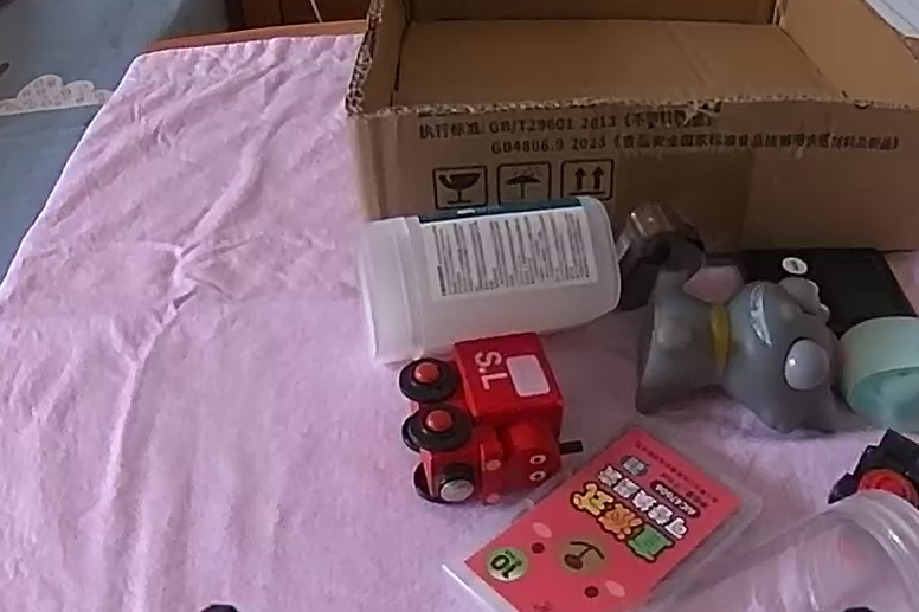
- Is the red toy train wider than a width of 3 centimeters?
[A] Yes
[B] No
- [A]
- In the camera's frame, what displacement brings the pink card pack at column 612, row 541 to where the pink cloth at column 174, row 381 is? Give left/right, up/down and forward/back.
[A] right by 16.0 centimeters; down by 4.9 centimeters; forward by 5.5 centimeters
[B] left by 16.0 centimeters; down by 4.9 centimeters; forward by 5.5 centimeters
[C] right by 16.0 centimeters; up by 4.9 centimeters; forward by 5.5 centimeters
[D] left by 16.0 centimeters; up by 4.9 centimeters; forward by 5.5 centimeters
- [D]
- With the pink cloth at column 174, row 381 as the goal, is the required motion of the red toy train to the left or to the right in the image?
[A] right
[B] left
- [B]
- Which horizontal direction does the pink cloth at column 174, row 381 take toward the open cardboard box at column 660, row 168 in this image, right or left?
[A] right
[B] left
- [A]
- Down or up: in the picture, where is the pink card pack compared with the red toy train?
[A] down
[B] up
- [A]
- in the photo, does the mint case at column 903, row 375 have to go down or up to get to the white bottle?
[A] down
[B] up
- [B]
- Which way across the photo must the open cardboard box at column 660, row 168 be dragged so that it reaches the white bottle? Pick right or left.
[A] right
[B] left
- [B]
- For moving the mint case at column 903, row 375 to the open cardboard box at column 660, row 168, state the direction in the image: up or down.
[A] down
[B] up
- [B]
